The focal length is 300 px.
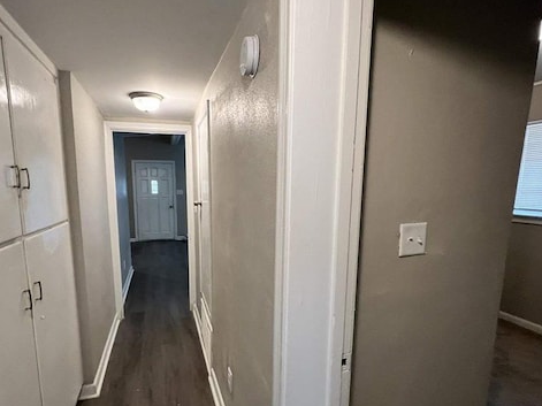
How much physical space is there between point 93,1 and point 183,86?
38.5 inches

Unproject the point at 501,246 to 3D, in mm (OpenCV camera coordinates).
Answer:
(903, 184, 1292)

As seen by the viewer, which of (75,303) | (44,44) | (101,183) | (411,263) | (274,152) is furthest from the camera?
(101,183)

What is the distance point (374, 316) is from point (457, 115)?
2.49ft

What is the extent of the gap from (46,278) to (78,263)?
48 centimetres

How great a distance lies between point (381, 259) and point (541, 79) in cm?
313

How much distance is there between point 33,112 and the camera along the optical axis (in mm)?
1319

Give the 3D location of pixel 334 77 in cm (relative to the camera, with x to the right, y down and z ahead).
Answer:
(16, -33, 85)

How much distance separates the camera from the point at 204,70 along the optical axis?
1.81 meters

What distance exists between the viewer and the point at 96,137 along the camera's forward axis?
245 centimetres

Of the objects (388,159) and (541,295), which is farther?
(541,295)

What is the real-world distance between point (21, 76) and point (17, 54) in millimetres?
81

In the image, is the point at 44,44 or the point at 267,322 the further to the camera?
the point at 44,44

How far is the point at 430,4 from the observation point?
1.09 metres

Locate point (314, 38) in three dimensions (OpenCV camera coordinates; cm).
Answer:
(10, -42, 83)

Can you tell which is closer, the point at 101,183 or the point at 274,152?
the point at 274,152

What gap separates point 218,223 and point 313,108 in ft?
3.99

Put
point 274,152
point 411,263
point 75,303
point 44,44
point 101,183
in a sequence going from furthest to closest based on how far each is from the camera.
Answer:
point 101,183
point 75,303
point 44,44
point 411,263
point 274,152

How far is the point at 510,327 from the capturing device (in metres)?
3.15

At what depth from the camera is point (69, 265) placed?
1.67 metres

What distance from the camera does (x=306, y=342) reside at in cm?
89

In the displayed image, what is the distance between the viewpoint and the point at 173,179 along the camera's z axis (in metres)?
7.38

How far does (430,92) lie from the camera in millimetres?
1101
